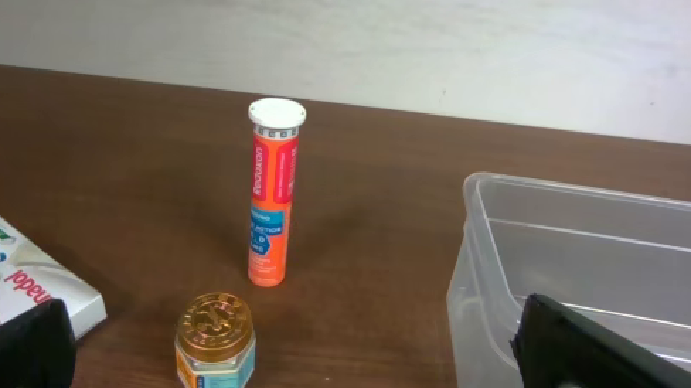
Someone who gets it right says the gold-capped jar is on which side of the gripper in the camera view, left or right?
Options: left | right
left
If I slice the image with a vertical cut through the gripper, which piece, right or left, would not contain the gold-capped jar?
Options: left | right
right
